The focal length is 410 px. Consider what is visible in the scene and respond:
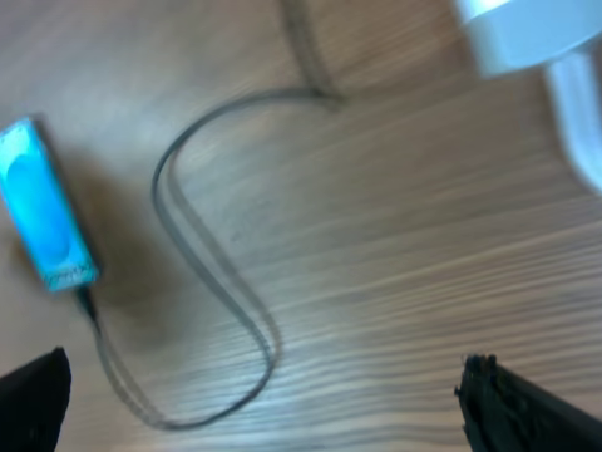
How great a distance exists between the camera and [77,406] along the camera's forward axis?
1.329 ft

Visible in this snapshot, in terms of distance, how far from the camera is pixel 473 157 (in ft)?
0.797

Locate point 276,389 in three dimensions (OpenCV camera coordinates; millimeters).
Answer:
(-20, 132, 327)

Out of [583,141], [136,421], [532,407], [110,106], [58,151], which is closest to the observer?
[532,407]

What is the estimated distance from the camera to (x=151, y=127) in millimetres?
293

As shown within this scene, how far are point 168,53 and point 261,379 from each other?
257 millimetres

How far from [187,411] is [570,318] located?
30.5 centimetres

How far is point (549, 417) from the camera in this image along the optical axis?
2.78 inches

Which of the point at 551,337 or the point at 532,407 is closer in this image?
the point at 532,407

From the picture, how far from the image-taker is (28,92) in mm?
315

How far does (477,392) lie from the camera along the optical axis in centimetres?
9.2

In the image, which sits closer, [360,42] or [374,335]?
[360,42]

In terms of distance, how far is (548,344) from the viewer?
10.28 inches

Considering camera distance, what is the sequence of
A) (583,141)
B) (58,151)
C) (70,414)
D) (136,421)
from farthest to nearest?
1. (70,414)
2. (136,421)
3. (58,151)
4. (583,141)

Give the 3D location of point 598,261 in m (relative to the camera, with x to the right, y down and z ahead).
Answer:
(0.166, 0.020, 0.241)

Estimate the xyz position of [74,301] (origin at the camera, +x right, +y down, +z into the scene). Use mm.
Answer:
(-213, 71, 364)

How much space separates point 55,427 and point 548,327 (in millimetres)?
268

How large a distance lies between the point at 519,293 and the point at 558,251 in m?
0.032

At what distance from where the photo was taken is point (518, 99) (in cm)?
22.9

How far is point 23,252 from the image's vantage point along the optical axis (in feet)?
1.200

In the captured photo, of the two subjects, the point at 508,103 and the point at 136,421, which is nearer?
the point at 508,103

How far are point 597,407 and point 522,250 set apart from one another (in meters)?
0.110

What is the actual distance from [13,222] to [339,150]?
0.314 metres
